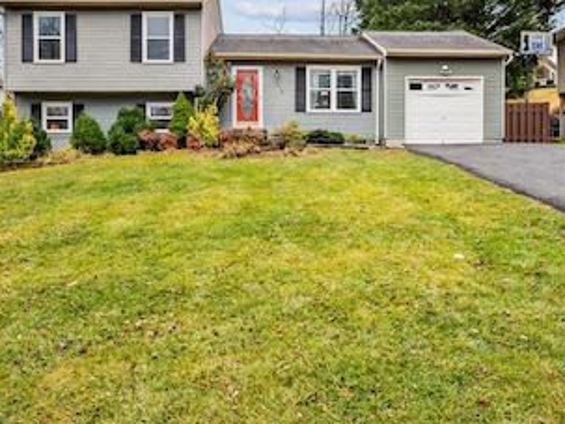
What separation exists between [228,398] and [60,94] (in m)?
17.8

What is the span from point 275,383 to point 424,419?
42.4 inches

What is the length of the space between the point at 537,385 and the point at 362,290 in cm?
202

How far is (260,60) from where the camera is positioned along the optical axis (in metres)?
19.4

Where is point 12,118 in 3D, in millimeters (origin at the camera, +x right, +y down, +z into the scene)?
(-7674, -2641, 16483)

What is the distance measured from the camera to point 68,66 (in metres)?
19.1

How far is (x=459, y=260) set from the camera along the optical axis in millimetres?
6510

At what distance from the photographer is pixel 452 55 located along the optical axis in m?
19.6

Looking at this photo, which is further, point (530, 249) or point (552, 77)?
point (552, 77)

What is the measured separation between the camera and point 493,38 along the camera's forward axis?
32.4 meters

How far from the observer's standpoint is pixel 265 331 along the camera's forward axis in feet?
16.5

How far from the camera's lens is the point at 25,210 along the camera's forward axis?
9880 mm

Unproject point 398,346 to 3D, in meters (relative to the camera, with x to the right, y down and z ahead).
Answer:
(0.92, 1.07, 4.66)

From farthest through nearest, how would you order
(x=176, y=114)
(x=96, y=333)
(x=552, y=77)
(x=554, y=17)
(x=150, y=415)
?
(x=552, y=77) > (x=554, y=17) > (x=176, y=114) > (x=96, y=333) > (x=150, y=415)

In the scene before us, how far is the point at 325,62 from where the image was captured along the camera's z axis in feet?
64.5

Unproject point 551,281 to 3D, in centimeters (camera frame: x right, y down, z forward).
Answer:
(264, 68, 581)

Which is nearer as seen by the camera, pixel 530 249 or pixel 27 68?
pixel 530 249

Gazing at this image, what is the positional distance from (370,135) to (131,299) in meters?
14.9

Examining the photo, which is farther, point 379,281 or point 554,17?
point 554,17

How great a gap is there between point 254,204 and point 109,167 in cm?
602

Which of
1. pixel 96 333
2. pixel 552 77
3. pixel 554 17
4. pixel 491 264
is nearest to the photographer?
pixel 96 333

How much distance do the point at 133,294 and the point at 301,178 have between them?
5.73 m

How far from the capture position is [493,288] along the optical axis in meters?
5.71
